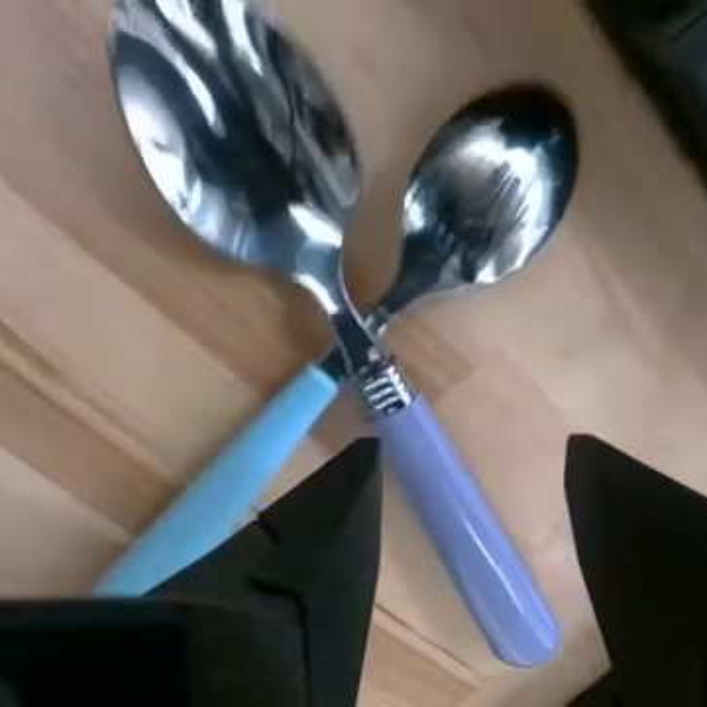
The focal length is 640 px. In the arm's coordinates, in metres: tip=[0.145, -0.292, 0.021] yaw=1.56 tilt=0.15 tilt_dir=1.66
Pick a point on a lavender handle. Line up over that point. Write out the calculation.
Lavender handle: at (456, 521)
Going straight down, the gripper lands at: (448, 396)
Error right in the image: about 0.001 m
Error up in the image: about -0.027 m
Image right, in the arm's axes = (cos(yaw), sin(yaw)) = (cos(1.56), sin(1.56)) = (0.011, 1.000)
Image up, in the arm's axes = (-sin(yaw), cos(yaw)) = (-1.000, 0.011)
Move = error right * image right + error up * image up = 0.001 * (0.011, 1.000) + (-0.027) * (-1.000, 0.011) = (0.027, 0.001) m
Goal = tip + move = (0.145, -0.292) + (0.027, 0.001) = (0.172, -0.291) m
Length of the move = sqrt(0.027^2 + 0.001^2) = 0.027 m
Already lined up (within 0.02 m)? 0.027 >= 0.02, so no
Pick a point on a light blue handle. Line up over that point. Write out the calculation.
Light blue handle: at (238, 470)
Going straight down, the gripper lands at: (448, 396)
Error right in the image: about -0.044 m
Error up in the image: about -0.011 m
Image right, in the arm's axes = (cos(yaw), sin(yaw)) = (cos(1.56), sin(1.56)) = (0.011, 1.000)
Image up, in the arm's axes = (-sin(yaw), cos(yaw)) = (-1.000, 0.011)
Move = error right * image right + error up * image up = -0.044 * (0.011, 1.000) + (-0.011) * (-1.000, 0.011) = (0.011, -0.044) m
Goal = tip + move = (0.145, -0.292) + (0.011, -0.044) = (0.156, -0.336) m
Length of the move = sqrt(0.011^2 + (-0.044)^2) = 0.045 m
Already lined up (within 0.02 m)? 0.045 >= 0.02, so no
